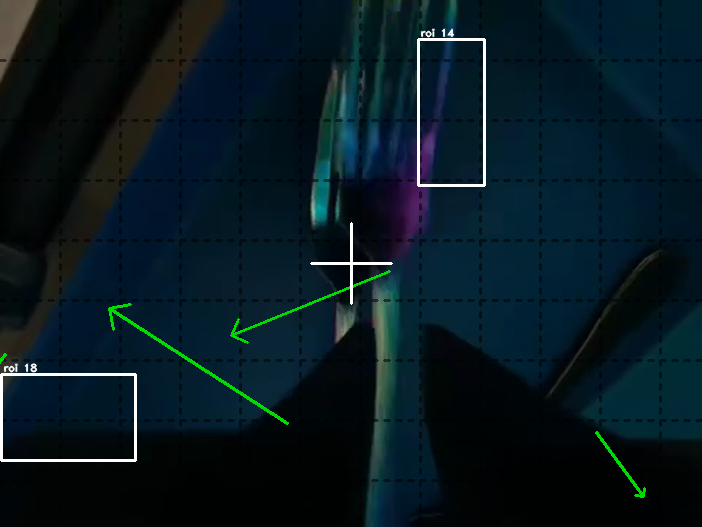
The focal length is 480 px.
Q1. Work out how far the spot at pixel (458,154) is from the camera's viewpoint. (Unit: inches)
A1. 5.6

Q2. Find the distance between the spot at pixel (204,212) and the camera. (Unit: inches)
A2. 5.6

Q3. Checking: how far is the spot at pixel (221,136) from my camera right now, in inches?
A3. 5.2

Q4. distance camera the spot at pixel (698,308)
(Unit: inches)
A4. 6.7

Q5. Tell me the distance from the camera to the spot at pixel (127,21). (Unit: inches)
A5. 4.5

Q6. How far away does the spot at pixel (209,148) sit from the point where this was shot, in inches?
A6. 5.2

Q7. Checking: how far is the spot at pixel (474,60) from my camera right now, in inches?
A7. 5.1

